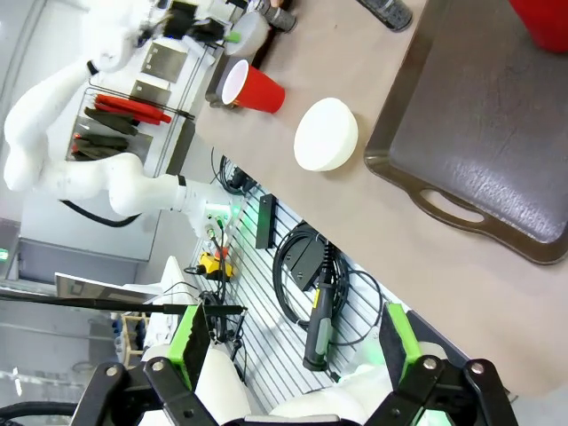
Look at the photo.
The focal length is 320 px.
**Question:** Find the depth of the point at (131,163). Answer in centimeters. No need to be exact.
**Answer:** About 84 centimeters.

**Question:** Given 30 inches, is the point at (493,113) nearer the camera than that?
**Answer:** Yes.

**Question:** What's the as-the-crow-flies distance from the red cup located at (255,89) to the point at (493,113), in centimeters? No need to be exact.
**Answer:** Just about 44 centimeters.

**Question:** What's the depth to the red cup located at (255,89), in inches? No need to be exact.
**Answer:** About 23 inches from the camera.

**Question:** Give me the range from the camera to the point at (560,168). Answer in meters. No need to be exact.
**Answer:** Roughly 0.23 meters from the viewpoint.

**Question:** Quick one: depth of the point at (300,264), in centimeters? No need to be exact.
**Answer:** 72 centimeters or so.

